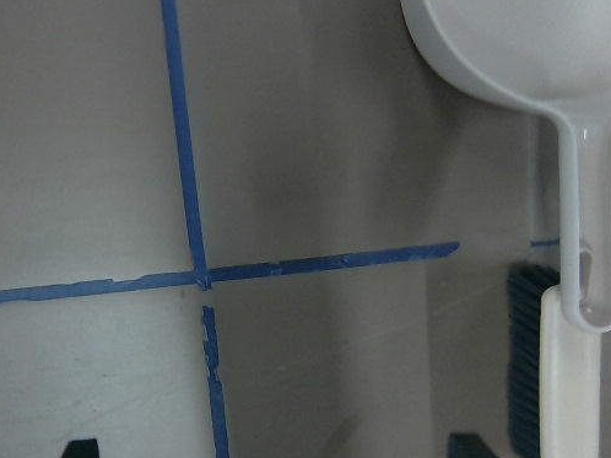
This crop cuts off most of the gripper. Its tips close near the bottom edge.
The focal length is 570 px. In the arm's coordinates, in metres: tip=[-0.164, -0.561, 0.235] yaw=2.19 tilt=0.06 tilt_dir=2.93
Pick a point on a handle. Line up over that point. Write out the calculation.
Handle: at (585, 140)
Where the gripper would land: (231, 301)
Error right in the picture ≈ 0.205 m
Error up in the picture ≈ 0.102 m
Picture right, in the arm's axes = (cos(yaw), sin(yaw)) = (cos(2.19), sin(2.19)) = (-0.580, 0.814)
Picture up, in the arm's axes = (-sin(yaw), cos(yaw)) = (-0.814, -0.580)
Move = error right × picture right + error up × picture up = 0.205 × (-0.580, 0.814) + 0.102 × (-0.814, -0.580) = (-0.202, 0.108) m
Target = tip + move = (-0.164, -0.561) + (-0.202, 0.108) = (-0.366, -0.453) m
Distance to move = √((-0.202)² + 0.108²) = 0.229 m
Lined up already (within 0.02 m)? 0.229 ≥ 0.02, so no
